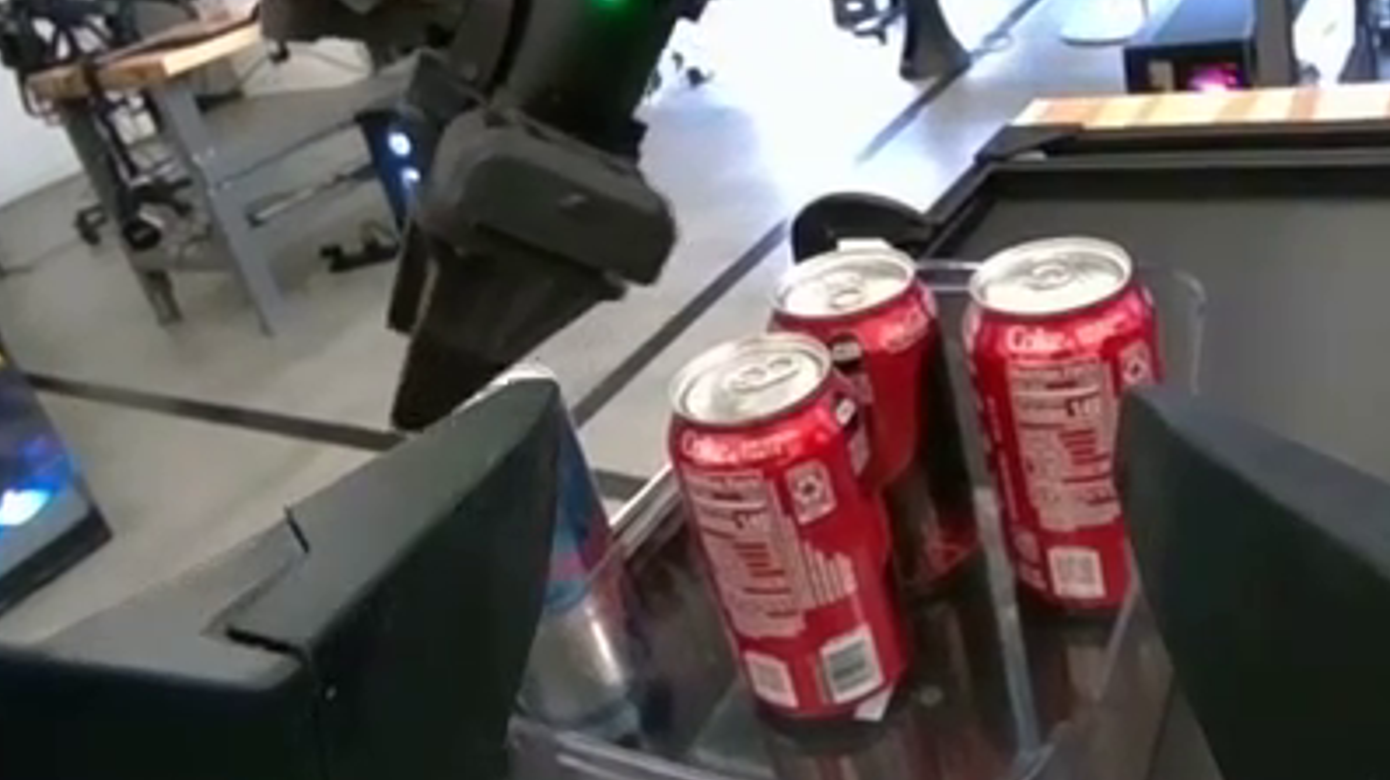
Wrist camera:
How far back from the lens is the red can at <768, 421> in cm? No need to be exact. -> Approximately 34 centimeters
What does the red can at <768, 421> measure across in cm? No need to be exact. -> Approximately 6 centimeters
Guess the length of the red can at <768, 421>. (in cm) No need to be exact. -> Approximately 13 centimeters
